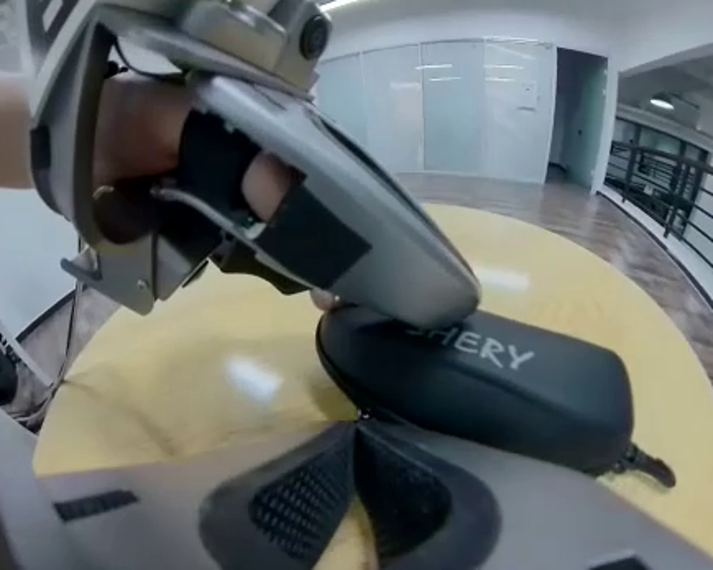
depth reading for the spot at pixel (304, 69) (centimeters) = 10
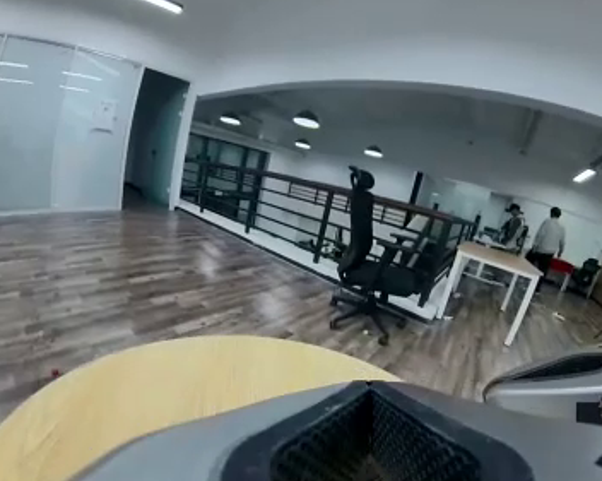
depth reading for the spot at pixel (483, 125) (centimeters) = 355
